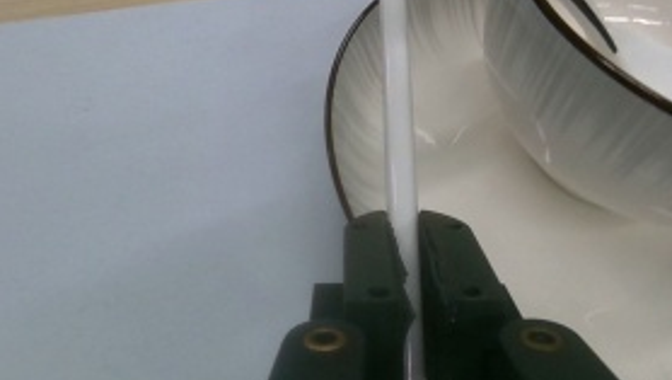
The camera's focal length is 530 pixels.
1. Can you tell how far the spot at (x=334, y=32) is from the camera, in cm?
21.4cm
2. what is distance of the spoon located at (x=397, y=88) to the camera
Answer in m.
0.119m
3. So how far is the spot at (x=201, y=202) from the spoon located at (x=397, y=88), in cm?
7.8cm
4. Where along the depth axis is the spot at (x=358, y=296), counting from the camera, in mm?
76mm
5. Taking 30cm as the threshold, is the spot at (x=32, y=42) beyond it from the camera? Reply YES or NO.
NO
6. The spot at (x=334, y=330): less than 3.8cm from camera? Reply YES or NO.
NO
